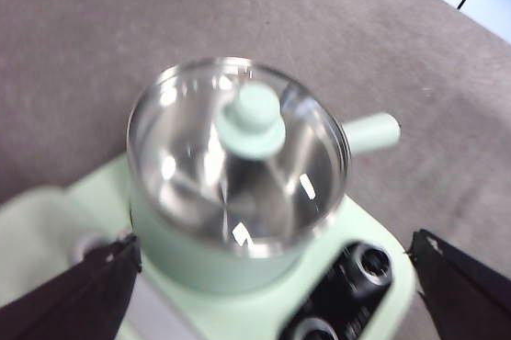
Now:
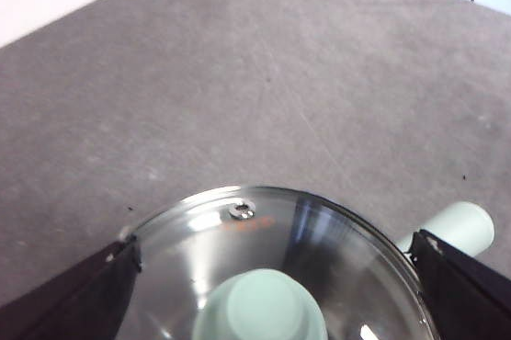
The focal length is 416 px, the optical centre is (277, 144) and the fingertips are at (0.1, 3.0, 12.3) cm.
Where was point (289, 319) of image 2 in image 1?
[271, 112]
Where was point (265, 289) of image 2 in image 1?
[261, 96]
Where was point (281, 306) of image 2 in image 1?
[268, 104]
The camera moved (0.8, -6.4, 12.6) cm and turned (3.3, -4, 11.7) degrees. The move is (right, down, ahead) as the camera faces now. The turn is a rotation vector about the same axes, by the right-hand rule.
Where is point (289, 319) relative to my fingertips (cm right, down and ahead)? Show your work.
In image 1: (271, 112)
Lens distortion: small
With the camera's turn undone = (271, 112) rotated by (-3.3, 4, -11.7) degrees = (296, 135)
Shift in y = 135 - 319 = -184 px
Pixels from centre = 135 - 144 = -9 px
Depth = (focal length * move down - pixels from centre * move ahead) / shift = (416 * (-6.4) - (-9) * 12.6) / (-184) = (-2662.4 - (-113.4)) / (-184) = -2549 / (-184) = 13.9 cm
Right of the camera = (x - centre x) * depth / focal length = (289 - 277) * 13.9 / 416 = 0.4 cm
Down from the camera = (y - centre y) * depth / focal length = (319 - 144) * 13.9 / 416 = 5.8 cm
Offset = (right, down, depth) - fingertips = (0.4, 5.8, 13.9) - (0.1, 3.0, 12.3) = (0.3, 2.8, 1.6) cm
Between the fingers? no
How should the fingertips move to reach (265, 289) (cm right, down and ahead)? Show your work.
In image 1: (261, 96)
Lens distortion: small
With the camera's turn undone = (261, 96) rotated by (-3.3, 4, -11.7) degrees = (283, 121)
Shift in y = 121 - 289 = -168 px
Pixels from centre = 121 - 144 = -23 px
Depth = (focal length * move down - pixels from centre * move ahead) / shift = (416 * (-6.4) - (-23) * 12.6) / (-168) = (-2662.4 - (-289.8)) / (-168) = -2372.6 / (-168) = 14.1 cm
Right of the camera = (x - centre x) * depth / focal length = (265 - 277) * 14.1 / 416 = -0.4 cm
Down from the camera = (y - centre y) * depth / focal length = (289 - 144) * 14.1 / 416 = 4.9 cm
Offset = (right, down, depth) - fingertips = (-0.4, 4.9, 14.1) - (0.1, 3.0, 12.3) = (-0.5, 1.9, 1.8) cm
Between the fingers? no
